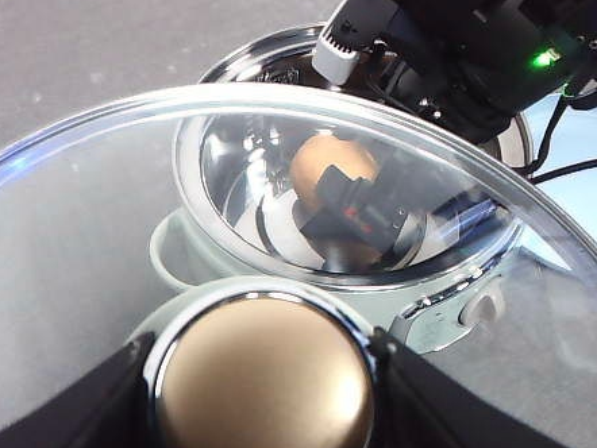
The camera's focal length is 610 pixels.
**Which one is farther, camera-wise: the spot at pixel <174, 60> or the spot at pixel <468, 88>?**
The spot at pixel <174, 60> is deeper.

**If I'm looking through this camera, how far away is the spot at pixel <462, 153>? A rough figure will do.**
It's roughly 19 cm from the lens.

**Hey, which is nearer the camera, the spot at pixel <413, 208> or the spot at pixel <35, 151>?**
The spot at pixel <35, 151> is closer.

